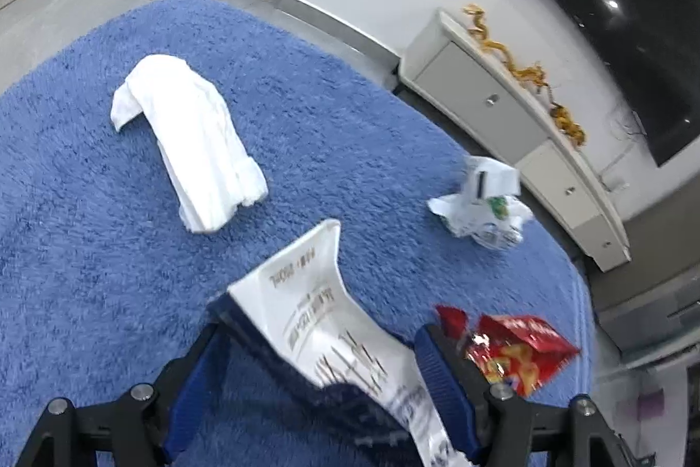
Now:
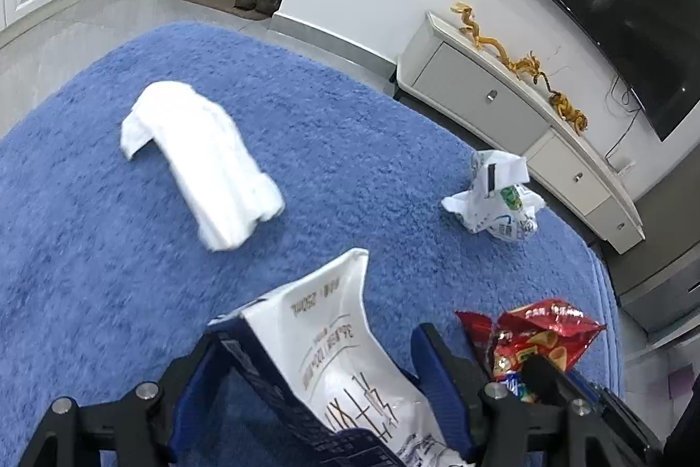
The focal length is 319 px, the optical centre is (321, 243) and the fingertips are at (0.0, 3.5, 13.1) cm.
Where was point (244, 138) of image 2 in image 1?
[235, 119]
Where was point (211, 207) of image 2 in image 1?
[193, 188]
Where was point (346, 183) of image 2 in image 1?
[333, 174]
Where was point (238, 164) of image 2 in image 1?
[224, 146]
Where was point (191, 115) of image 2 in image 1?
[183, 91]
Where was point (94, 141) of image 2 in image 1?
[84, 109]
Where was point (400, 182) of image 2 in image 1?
[387, 178]
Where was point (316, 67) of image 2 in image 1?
[317, 53]
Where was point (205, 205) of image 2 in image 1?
[187, 185]
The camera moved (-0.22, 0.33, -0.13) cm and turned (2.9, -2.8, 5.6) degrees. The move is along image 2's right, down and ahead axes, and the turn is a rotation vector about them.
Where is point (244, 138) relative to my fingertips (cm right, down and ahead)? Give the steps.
Match in image 1: (235, 119)
Lens distortion: small
With the camera's turn undone = (235, 119) rotated by (-2.9, 2.8, -5.6) degrees = (242, 147)
Disparity in y = 147 - 138 = 9 px, too small to triangulate
Depth by eye ≈ 17.8 cm
Right of the camera ≈ -4.5 cm
Down from the camera ≈ -6.2 cm
From the fingertips = (right, down, depth) - fingertips = (-4.5, -6.2, 17.8) - (0.0, 3.5, 13.1) = (-4.5, -9.7, 4.7) cm
Between the fingers? no
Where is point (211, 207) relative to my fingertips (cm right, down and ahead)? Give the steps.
Match in image 1: (193, 188)
Lens distortion: too large to triangulate
Depth by eye ≈ 12.4 cm
Right of the camera ≈ -4.5 cm
Down from the camera ≈ -1.4 cm
From the fingertips = (right, down, depth) - fingertips = (-4.5, -1.4, 12.4) - (0.0, 3.5, 13.1) = (-4.5, -4.9, -0.7) cm
Between the fingers? no
